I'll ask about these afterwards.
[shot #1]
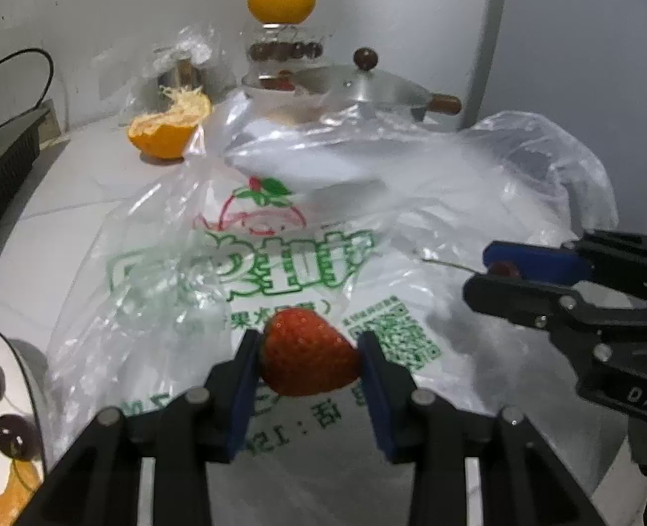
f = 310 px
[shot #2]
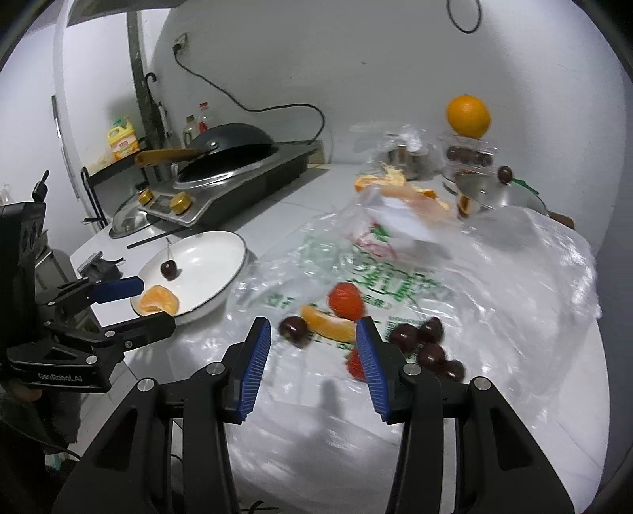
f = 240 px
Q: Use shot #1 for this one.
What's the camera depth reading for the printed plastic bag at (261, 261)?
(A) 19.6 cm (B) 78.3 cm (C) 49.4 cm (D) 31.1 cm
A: (A) 19.6 cm
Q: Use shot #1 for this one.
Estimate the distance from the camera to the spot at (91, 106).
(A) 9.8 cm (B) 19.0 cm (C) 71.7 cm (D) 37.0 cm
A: (D) 37.0 cm
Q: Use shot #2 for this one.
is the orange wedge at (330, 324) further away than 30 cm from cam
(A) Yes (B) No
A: (B) No
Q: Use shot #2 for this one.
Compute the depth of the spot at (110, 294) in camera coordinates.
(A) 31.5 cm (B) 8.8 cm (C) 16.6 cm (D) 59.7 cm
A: (C) 16.6 cm
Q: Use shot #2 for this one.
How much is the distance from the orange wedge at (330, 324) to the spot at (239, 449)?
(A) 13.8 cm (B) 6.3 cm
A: (A) 13.8 cm
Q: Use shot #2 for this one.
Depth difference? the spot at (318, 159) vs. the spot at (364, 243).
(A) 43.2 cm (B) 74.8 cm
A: (A) 43.2 cm
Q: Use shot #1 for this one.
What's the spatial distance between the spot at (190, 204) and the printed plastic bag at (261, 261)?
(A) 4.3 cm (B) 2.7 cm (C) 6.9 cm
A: (C) 6.9 cm
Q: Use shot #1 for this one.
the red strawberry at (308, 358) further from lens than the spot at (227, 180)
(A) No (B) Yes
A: (A) No
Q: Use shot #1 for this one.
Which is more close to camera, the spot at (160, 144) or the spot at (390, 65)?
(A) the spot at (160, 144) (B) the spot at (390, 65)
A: (A) the spot at (160, 144)
